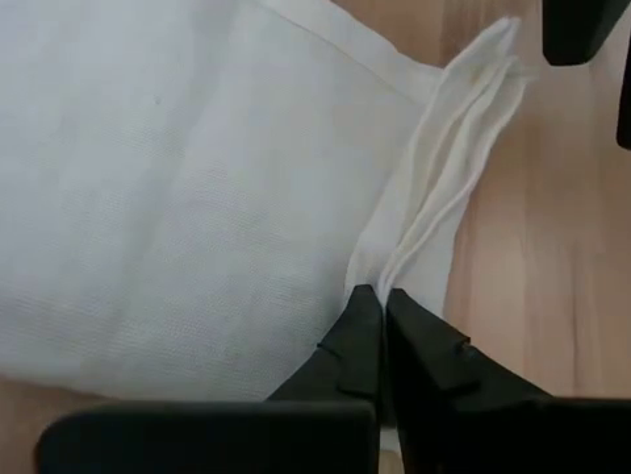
[request] Of the surface at (408, 232) and the surface at (458, 33), which one is farther from the camera?
[reply] the surface at (458, 33)
[request] how far away is the surface at (387, 83) from the camera in this shot
[reply] about 12.9 centimeters
[request] is the surface at (392, 254) more distant from the lens than the surface at (619, 345)
True or false?
[reply] false
[request] Need depth of the surface at (229, 270) from the camera.
[reply] about 9.5 centimeters
[request] Give me the depth of the surface at (260, 375).
[reply] about 9.5 centimeters
